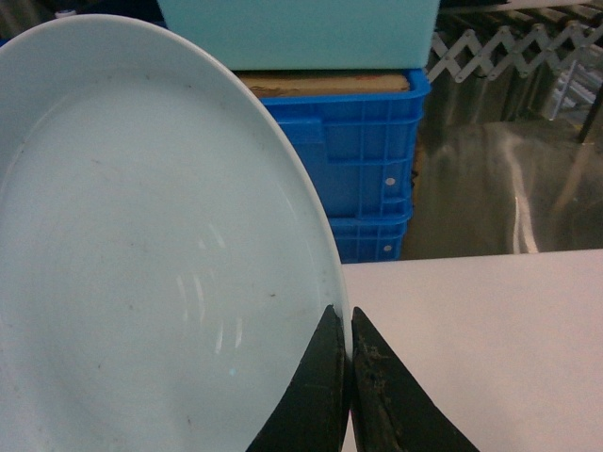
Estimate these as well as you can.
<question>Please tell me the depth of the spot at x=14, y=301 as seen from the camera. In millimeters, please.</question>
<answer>About 146mm.</answer>
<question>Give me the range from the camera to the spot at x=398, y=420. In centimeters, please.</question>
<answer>The spot at x=398, y=420 sits about 6.4cm away.</answer>
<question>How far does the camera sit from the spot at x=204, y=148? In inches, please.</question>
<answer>About 4.5in.</answer>
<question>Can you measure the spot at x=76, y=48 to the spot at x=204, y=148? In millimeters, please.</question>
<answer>About 49mm, straight-line.</answer>
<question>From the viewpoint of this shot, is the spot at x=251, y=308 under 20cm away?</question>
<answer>Yes</answer>
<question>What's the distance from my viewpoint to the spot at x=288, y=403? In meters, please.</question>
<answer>0.067m.</answer>
